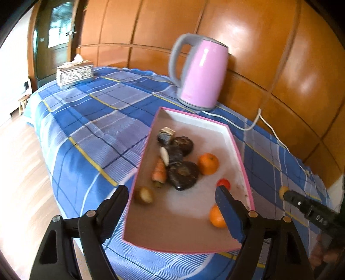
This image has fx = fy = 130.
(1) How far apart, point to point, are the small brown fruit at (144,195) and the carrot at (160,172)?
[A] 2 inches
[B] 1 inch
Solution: [A]
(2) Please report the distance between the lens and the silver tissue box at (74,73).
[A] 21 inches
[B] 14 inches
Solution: [B]
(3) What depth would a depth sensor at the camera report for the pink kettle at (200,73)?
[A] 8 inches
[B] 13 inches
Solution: [B]
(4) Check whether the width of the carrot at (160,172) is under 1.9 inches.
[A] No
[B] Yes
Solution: [B]
